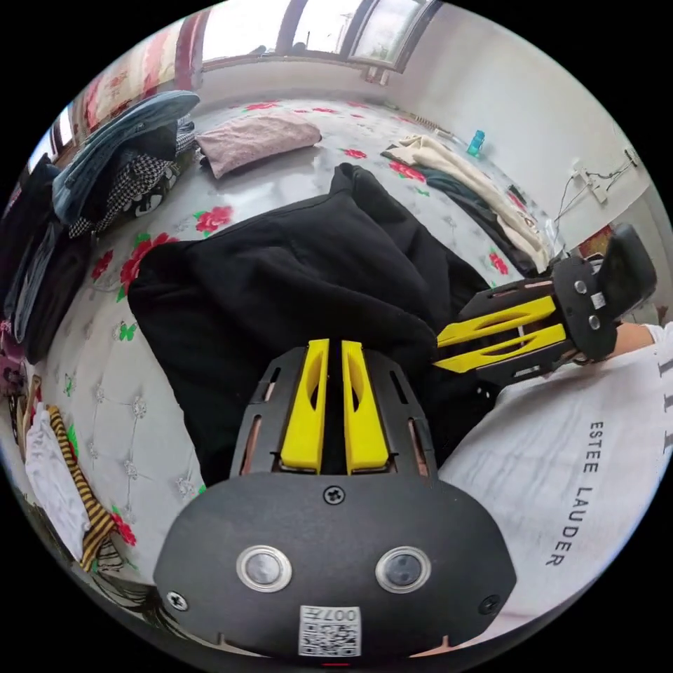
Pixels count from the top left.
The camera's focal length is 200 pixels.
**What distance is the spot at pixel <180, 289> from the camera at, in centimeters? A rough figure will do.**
23

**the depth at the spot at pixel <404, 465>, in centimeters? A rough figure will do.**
6

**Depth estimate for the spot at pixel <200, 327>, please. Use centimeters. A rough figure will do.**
23

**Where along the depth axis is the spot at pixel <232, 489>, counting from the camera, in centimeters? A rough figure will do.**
4

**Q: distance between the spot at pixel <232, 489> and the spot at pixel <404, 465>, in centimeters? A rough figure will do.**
6

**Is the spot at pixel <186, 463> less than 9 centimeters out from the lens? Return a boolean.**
False

